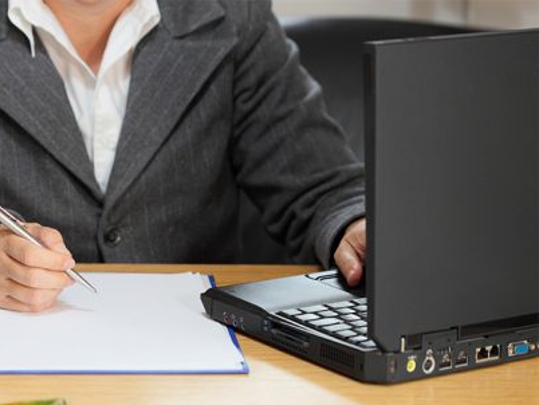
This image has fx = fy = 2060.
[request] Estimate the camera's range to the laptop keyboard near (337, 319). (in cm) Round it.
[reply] 165 centimetres
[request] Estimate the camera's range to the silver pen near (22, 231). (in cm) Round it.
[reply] 175 centimetres
